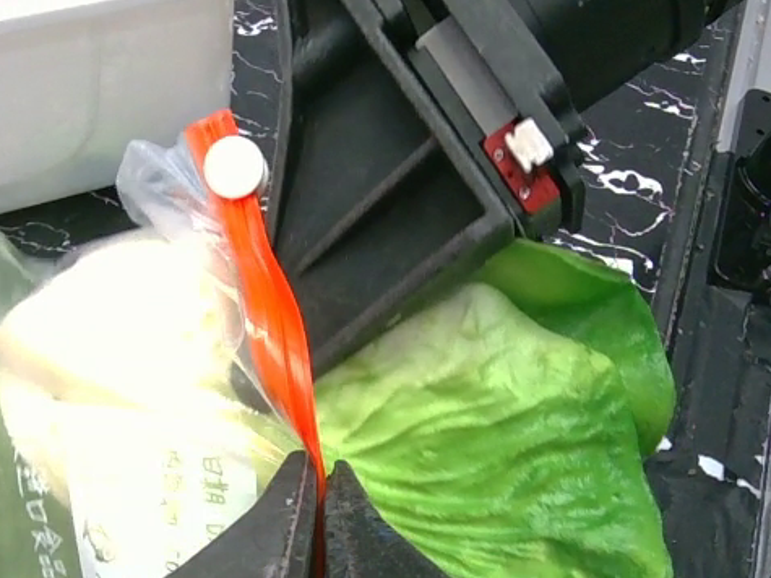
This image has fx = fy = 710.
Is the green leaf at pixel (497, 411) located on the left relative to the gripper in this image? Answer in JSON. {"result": false}
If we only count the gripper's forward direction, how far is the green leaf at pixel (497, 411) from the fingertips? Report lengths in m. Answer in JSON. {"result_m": 0.020}
